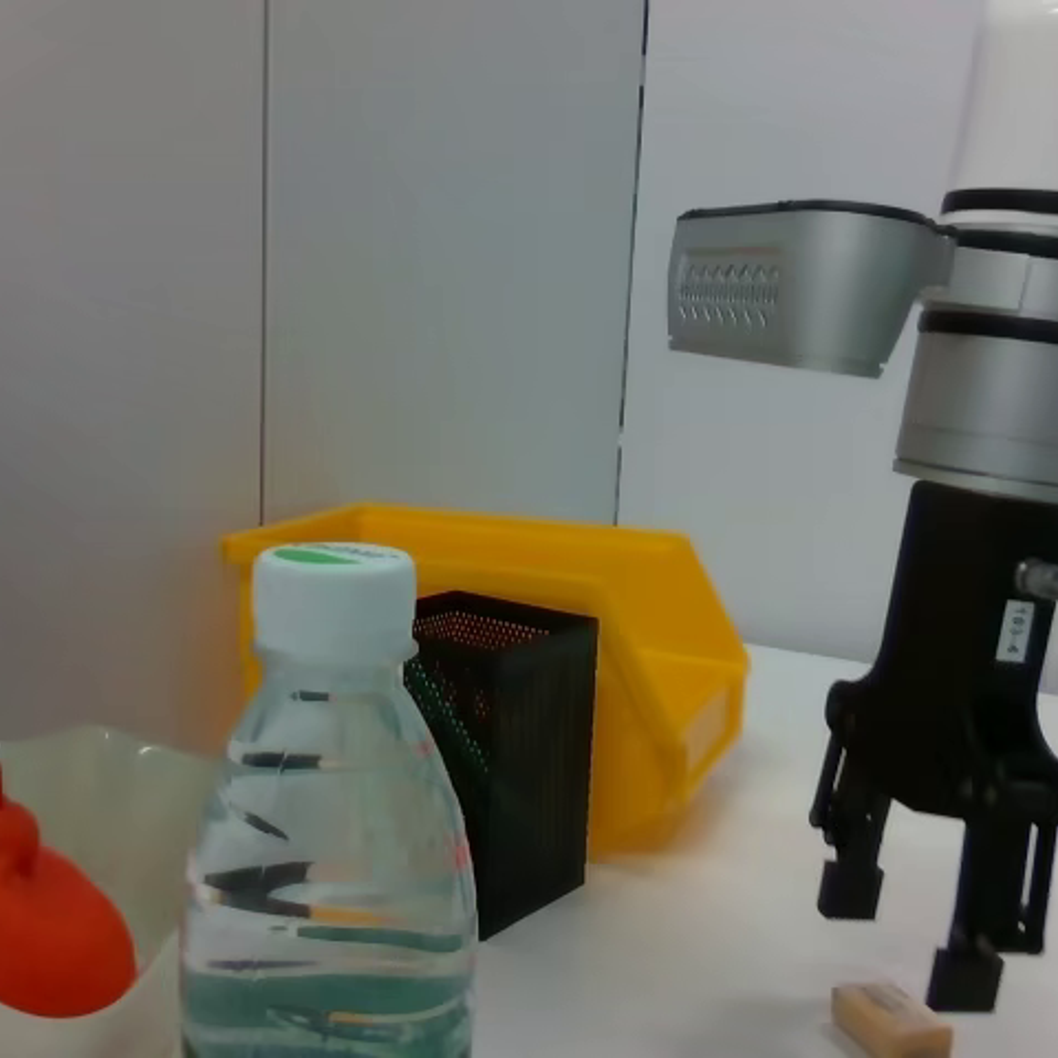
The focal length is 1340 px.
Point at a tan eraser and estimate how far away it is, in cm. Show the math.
Pixel: (893, 1019)
Opposite edges: (832, 1019), (940, 1019)
Span in the image = 940 - 832 = 108 px
Physical span: about 3.3 cm
Depth = focal length * physical span / span in the image = 1340 * 3.3 / 108 = 40.9 cm
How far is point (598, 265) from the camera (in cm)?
94.1
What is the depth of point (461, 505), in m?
0.84
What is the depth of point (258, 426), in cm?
67.6
